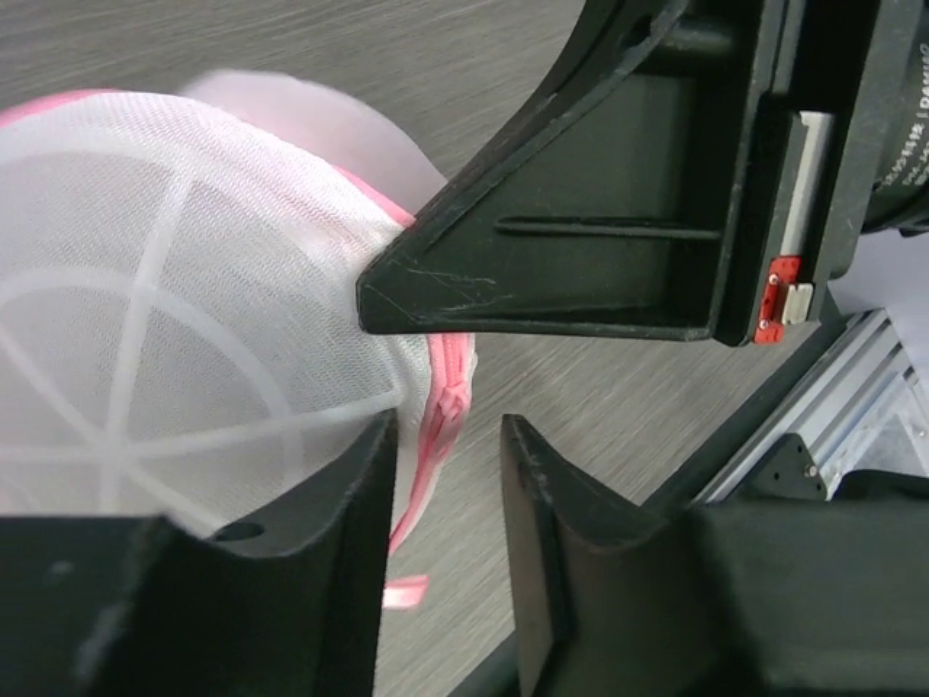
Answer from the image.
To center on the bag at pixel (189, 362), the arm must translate left.
